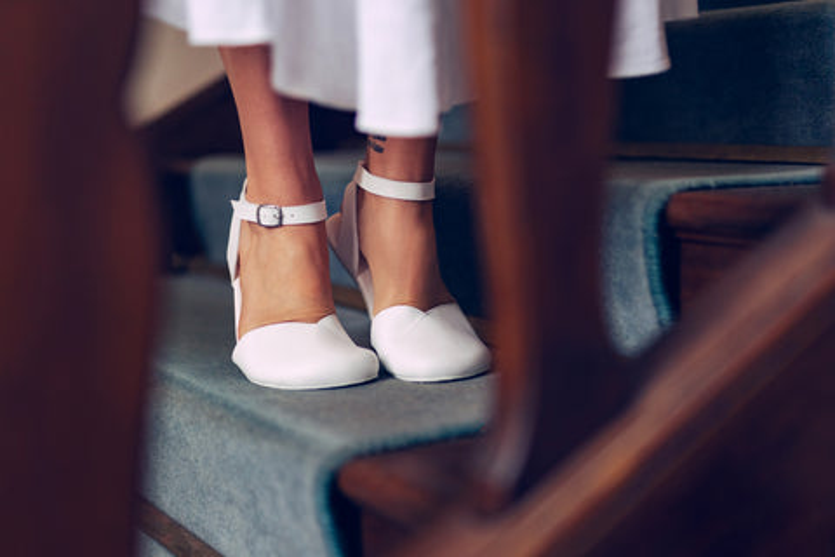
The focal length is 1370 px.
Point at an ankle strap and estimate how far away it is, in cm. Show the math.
Location: (279, 213)
Opposite edges: (235, 211), (326, 214)
Size in pixels = sqrt((326 - 235)**2 + (214 - 211)**2) = 91 px
Actual size ~ 6.6 cm
Depth = focal length * actual size / size in pixels = 1370 * 6.6 / 91 = 99.4 cm
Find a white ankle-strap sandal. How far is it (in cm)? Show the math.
Location: (402, 322)
Opposite edges: (348, 185), (447, 380)
Size in pixels = sqrt((447 - 348)**2 + (380 - 185)**2) = 219 px
Actual size ~ 15.6 cm
Depth = focal length * actual size / size in pixels = 1370 * 15.6 / 219 = 97.6 cm
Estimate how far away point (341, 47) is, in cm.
91.2
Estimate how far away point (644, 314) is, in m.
0.94
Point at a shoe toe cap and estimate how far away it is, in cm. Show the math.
Location: (303, 355)
Opposite edges: (233, 352), (376, 361)
Size in pixels = sqrt((376 - 233)**2 + (361 - 352)**2) = 143 px
Actual size ~ 9.9 cm
Depth = focal length * actual size / size in pixels = 1370 * 9.9 / 143 = 94.8 cm
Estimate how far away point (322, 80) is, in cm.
90.0
